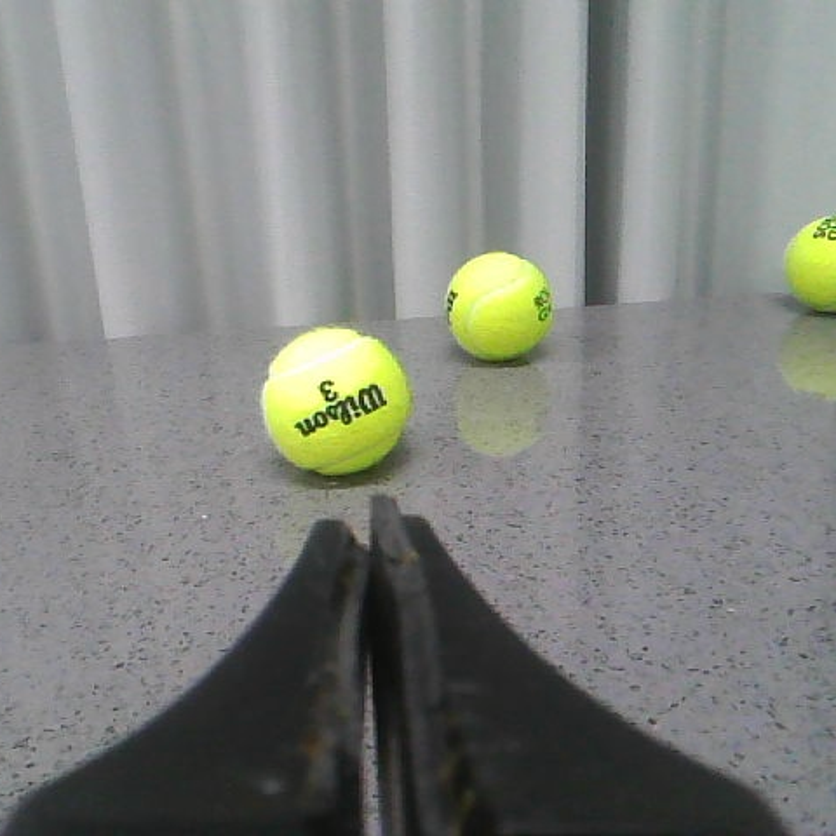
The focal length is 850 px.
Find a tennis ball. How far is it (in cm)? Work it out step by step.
Pixel: (335, 401)
Endpoints: (309, 469), (360, 335)
Span in the image = √((360 − 309)² + (469 − 335)²) = 143 px
True span ≈ 6.4 cm
Depth = focal length × true span ÷ span in the image = 850 × 6.4 ÷ 143 = 38.0 cm
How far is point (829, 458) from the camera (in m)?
0.379
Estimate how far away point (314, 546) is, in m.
0.110
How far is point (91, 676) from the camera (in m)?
0.268
